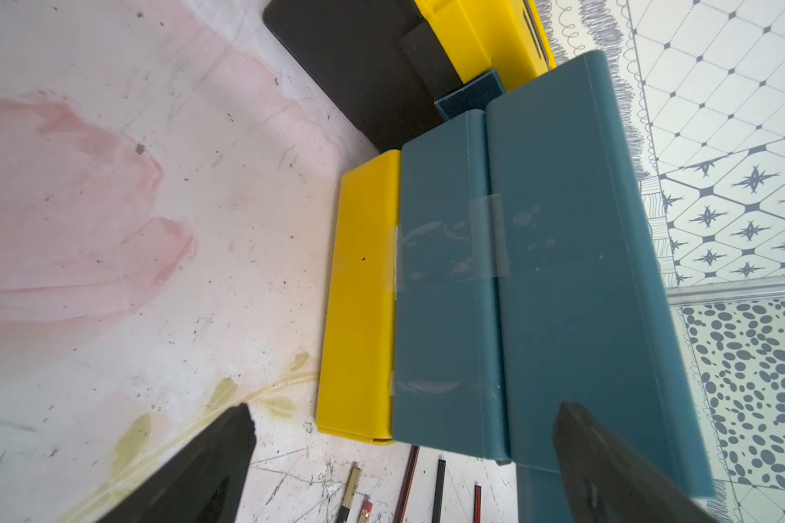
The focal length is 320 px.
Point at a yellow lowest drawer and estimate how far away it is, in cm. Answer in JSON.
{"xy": [358, 358], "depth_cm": 23.1}
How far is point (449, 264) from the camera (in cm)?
20.6
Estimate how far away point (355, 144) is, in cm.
35.1
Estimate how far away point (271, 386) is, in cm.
22.8
